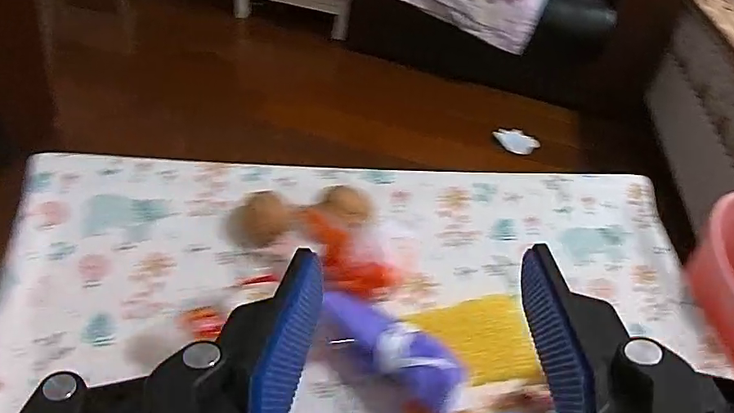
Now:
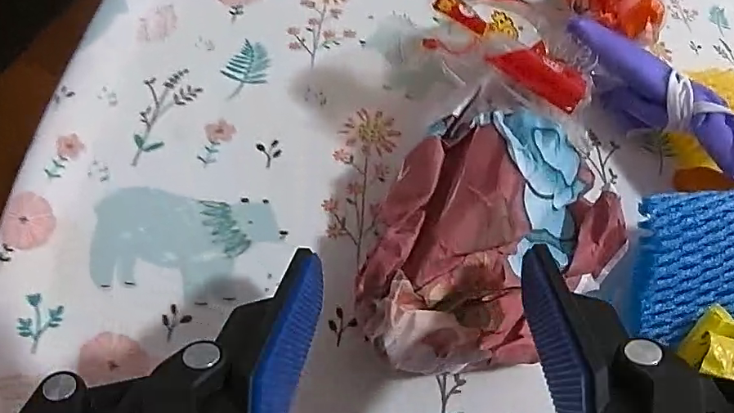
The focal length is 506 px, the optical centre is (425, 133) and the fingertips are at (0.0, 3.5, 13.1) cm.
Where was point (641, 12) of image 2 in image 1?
[371, 280]
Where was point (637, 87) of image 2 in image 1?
[360, 344]
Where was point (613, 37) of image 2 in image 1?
[342, 308]
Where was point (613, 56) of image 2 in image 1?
[340, 323]
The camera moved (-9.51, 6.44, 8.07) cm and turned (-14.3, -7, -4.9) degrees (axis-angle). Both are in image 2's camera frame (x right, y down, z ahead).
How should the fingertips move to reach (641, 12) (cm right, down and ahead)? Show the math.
In image 1: (371, 280)
Lens distortion: too large to triangulate
Depth by eye ≈ 20.8 cm
Right of the camera ≈ 9.7 cm
Down from the camera ≈ -5.4 cm
From the fingertips = (right, down, depth) − fingertips = (9.7, -5.4, 20.8) − (0.0, 3.5, 13.1) = (9.7, -8.9, 7.7) cm
Between the fingers? no
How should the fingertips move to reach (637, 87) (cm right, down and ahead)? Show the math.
In image 1: (360, 344)
Lens distortion: too large to triangulate
Depth by eye ≈ 19.3 cm
Right of the camera ≈ 8.7 cm
Down from the camera ≈ -1.9 cm
From the fingertips = (right, down, depth) − fingertips = (8.7, -1.9, 19.3) − (0.0, 3.5, 13.1) = (8.7, -5.4, 6.2) cm
Between the fingers? no
